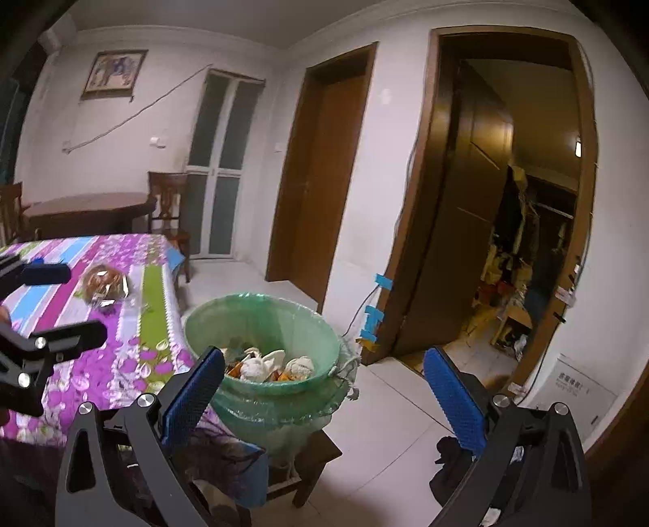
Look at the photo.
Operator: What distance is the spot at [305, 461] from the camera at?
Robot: approximately 39.2 centimeters
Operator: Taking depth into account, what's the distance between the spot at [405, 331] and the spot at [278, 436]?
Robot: approximately 137.3 centimeters
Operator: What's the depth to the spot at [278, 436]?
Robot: approximately 28.6 centimeters
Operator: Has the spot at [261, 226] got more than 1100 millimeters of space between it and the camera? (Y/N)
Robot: Y
